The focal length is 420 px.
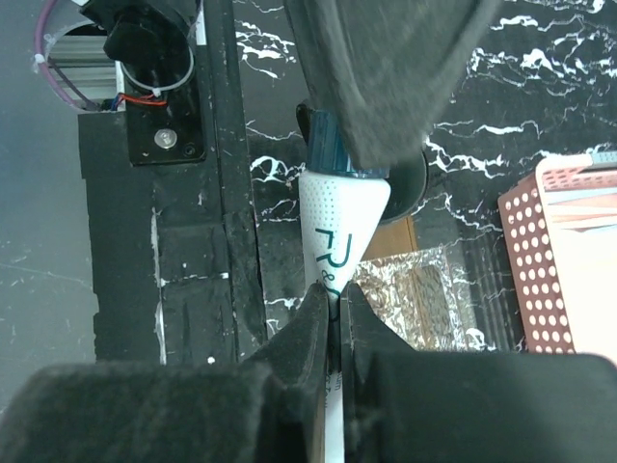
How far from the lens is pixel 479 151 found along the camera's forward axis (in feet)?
1.49

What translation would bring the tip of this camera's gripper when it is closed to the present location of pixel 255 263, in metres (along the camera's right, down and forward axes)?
(-0.054, 0.012, 0.255)

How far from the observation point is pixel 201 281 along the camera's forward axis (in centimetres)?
39.7

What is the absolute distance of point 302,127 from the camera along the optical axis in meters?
0.41

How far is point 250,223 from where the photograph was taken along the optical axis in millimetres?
406

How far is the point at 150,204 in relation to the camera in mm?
404

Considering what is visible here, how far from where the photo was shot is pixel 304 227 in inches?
5.19

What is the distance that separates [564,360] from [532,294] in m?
0.42

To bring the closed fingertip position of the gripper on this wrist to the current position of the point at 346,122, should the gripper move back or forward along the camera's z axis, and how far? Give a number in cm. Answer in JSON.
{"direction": "back", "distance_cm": 6.9}

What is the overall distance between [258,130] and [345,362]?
38.1 cm

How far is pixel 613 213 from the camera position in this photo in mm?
446

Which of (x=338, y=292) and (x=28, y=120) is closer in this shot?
(x=338, y=292)

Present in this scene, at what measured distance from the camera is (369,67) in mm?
77

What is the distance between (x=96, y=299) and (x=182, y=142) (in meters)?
0.16

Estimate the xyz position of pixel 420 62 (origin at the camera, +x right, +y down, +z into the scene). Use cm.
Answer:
(2.1, -3.2, 7.7)

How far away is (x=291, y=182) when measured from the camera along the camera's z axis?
423 millimetres

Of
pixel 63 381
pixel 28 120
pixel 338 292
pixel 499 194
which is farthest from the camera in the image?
pixel 499 194

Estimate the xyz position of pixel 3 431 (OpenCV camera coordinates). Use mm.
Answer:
(-22, 15, 32)

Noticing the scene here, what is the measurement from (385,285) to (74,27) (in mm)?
393

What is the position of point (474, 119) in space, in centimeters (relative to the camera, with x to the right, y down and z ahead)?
(19.0, -12.8, 46.3)

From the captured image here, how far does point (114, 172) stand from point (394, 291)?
28.3 centimetres

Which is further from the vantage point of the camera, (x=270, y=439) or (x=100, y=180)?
(x=100, y=180)

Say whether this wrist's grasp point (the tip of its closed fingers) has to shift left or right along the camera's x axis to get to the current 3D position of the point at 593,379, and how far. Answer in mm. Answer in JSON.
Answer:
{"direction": "right", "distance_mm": 18}

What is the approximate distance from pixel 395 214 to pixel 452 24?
0.795ft

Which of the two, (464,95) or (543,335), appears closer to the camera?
(543,335)

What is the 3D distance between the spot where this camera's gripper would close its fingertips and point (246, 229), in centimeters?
26.5

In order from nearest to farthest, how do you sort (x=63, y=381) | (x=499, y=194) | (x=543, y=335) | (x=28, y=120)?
(x=63, y=381), (x=543, y=335), (x=28, y=120), (x=499, y=194)
